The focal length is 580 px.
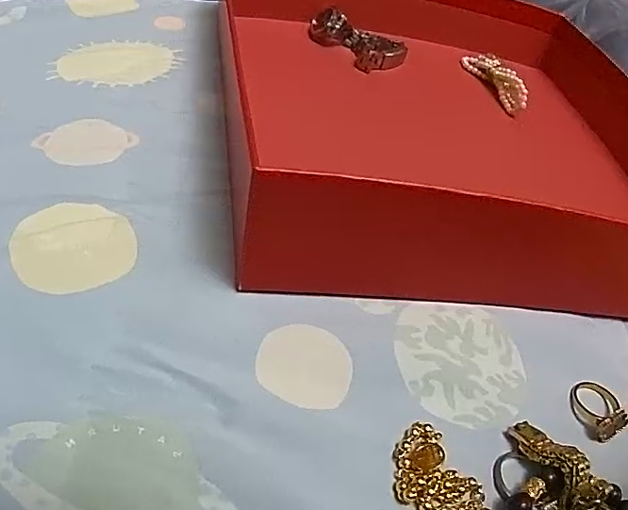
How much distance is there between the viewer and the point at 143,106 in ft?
0.850

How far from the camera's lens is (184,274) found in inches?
7.47

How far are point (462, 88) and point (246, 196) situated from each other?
22.8 centimetres

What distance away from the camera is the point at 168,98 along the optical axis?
0.268 metres

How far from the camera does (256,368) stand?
0.170 meters

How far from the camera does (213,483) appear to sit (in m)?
0.142

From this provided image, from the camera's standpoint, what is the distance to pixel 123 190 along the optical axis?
0.703ft

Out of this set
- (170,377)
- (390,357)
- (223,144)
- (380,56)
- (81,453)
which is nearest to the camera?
(81,453)

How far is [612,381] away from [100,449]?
186 mm

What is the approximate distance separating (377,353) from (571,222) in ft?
0.260

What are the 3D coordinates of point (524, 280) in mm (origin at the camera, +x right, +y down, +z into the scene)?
(76, 6, 202)

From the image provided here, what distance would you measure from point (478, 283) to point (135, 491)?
0.434 ft

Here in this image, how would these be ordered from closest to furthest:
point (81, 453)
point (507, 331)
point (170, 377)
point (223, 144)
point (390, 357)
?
1. point (81, 453)
2. point (170, 377)
3. point (390, 357)
4. point (507, 331)
5. point (223, 144)

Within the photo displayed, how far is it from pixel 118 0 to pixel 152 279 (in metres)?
0.257

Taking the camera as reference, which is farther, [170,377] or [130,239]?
[130,239]

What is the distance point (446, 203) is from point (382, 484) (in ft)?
0.271

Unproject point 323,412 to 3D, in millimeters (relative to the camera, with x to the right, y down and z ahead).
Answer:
(3, 45, 164)

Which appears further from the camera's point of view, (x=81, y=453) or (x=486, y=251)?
(x=486, y=251)

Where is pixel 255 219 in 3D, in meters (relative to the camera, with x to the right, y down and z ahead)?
(-0.017, -0.010, 0.167)

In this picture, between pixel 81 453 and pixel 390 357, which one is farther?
pixel 390 357

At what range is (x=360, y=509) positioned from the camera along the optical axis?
14.6 centimetres

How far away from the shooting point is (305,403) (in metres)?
0.165

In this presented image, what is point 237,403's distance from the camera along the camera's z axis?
0.160 meters
